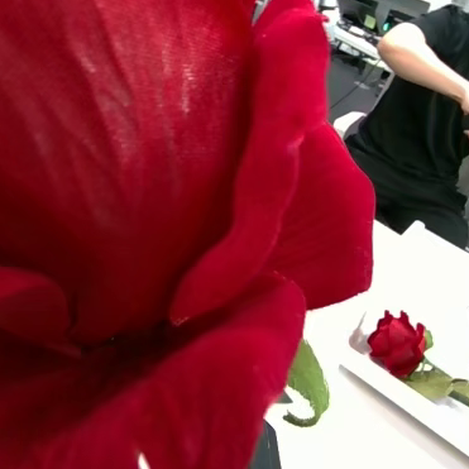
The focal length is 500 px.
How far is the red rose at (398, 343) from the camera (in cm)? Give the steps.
Actual size: about 6.2 cm
Edges: (383, 366), (411, 325)
Size in the image = sqrt((411 - 383)^2 + (366 - 325)^2) = 50 px
Distance from the camera = focal length * actual size / size in the image = 500 * 6.2 / 50 = 62.0 cm
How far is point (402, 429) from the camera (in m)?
0.576
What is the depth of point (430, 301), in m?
0.799
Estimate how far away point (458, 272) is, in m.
0.765
